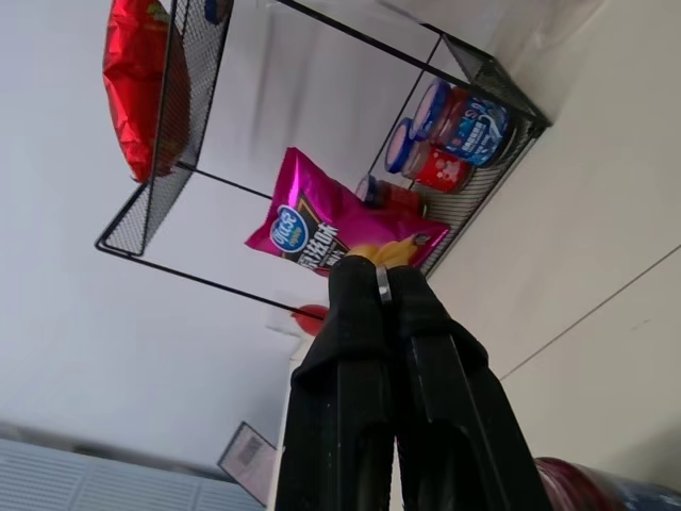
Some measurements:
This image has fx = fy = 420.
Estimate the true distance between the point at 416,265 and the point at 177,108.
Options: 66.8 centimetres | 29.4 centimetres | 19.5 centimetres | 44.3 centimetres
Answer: 29.4 centimetres
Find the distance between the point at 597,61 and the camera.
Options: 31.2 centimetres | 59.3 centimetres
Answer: 31.2 centimetres
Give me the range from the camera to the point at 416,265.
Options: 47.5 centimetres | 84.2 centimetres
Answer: 47.5 centimetres
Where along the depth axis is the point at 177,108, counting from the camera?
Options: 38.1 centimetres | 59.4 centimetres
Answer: 38.1 centimetres
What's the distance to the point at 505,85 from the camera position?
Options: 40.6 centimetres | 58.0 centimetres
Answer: 40.6 centimetres
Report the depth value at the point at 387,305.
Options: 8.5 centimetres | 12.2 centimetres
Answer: 8.5 centimetres
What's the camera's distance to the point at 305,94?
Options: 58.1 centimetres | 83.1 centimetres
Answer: 58.1 centimetres
